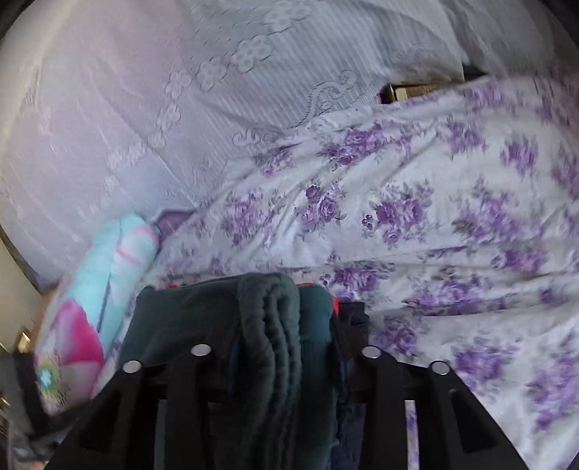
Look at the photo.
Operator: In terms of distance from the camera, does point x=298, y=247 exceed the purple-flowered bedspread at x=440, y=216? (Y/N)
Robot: Y
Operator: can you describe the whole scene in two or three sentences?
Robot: a gripper with black fingers comes in from the bottom, with a dark green folded cloth between its fingers and bits of something red and black showing behind the cloth. underneath is a white bedspread covered in purple flowers. a pale, lacy patterned fabric is at the upper left, and something soft in turquoise and pink is at the left edge.
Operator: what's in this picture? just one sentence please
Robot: a black two-fingered gripper is at a folded dark green cloth on a white bedspread with purple flowers.
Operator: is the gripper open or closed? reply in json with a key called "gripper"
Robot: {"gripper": "open"}
